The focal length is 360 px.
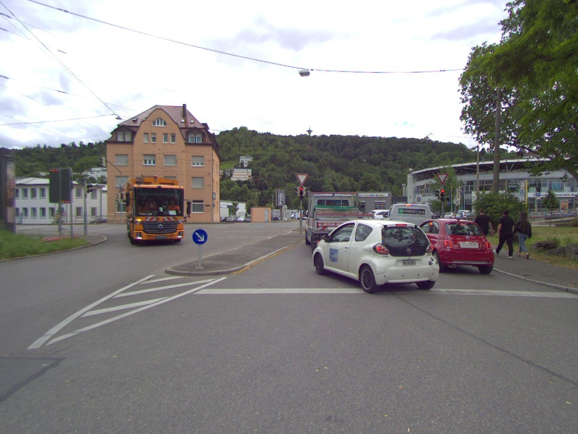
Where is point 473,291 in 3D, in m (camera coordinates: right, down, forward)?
(3.88, 1.52, 7.54)

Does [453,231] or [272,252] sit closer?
[453,231]

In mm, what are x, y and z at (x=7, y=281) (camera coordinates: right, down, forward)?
(-6461, 1424, 8614)

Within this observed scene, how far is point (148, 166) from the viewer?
55816 mm

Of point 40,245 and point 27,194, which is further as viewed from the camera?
point 27,194

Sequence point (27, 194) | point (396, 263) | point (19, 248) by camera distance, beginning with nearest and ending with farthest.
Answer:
point (396, 263)
point (19, 248)
point (27, 194)

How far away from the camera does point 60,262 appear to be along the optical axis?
11888 mm

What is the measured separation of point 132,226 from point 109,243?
50.3 inches

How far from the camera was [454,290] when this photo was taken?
25.0 ft

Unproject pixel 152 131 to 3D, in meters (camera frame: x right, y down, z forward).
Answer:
(-20.69, -12.42, 56.07)

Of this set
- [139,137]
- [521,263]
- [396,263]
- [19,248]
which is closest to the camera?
[396,263]

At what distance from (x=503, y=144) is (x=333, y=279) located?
90.5 ft

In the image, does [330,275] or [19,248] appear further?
[19,248]

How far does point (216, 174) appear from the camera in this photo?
68.0 metres

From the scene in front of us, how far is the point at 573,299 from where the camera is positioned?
727 cm

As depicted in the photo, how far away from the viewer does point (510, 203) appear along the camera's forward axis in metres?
22.4

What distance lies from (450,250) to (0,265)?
13.5m

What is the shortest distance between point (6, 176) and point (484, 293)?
25.2 m

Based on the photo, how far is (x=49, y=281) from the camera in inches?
337

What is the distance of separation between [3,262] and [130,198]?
24.2 ft

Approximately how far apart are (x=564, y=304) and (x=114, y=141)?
194 feet

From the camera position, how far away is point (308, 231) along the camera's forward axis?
15.4m

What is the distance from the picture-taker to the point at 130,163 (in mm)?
55817
